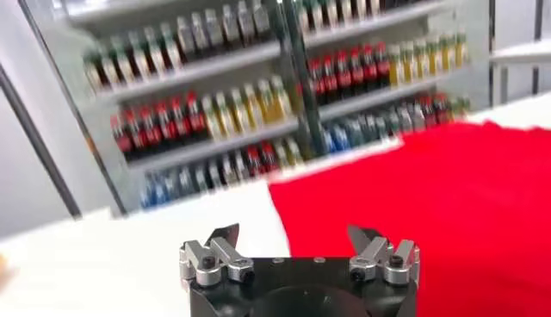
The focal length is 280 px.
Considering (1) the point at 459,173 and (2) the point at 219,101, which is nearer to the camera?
(1) the point at 459,173

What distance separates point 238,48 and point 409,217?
3.801 ft

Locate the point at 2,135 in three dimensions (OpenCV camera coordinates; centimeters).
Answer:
(-148.1, -14.8, 152.5)

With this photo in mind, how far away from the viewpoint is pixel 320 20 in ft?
4.097

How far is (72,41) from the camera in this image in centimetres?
117.0

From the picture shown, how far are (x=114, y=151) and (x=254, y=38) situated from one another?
0.849m

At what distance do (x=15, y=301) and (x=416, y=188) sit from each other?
21.65 inches

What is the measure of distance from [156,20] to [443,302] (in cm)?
137.6

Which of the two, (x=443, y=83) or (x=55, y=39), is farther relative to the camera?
(x=443, y=83)

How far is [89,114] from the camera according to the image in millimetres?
1275

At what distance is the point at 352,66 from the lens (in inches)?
50.81

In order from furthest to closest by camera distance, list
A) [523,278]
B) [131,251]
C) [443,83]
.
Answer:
[443,83] > [131,251] > [523,278]

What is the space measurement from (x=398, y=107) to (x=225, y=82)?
863mm

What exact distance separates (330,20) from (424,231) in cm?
118.2

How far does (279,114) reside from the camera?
1.313 metres

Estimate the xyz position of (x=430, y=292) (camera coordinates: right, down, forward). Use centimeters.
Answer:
(14.0, 11.7, 25.6)

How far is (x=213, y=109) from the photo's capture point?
128.6cm

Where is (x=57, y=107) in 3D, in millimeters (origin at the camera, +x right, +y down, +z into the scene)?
(-1138, -290, 1463)

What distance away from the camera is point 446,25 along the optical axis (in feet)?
4.624

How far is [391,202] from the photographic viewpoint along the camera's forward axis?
0.378 m

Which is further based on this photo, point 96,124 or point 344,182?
point 96,124

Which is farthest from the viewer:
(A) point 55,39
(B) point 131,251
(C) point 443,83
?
(C) point 443,83

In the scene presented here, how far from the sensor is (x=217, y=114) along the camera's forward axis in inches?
49.97
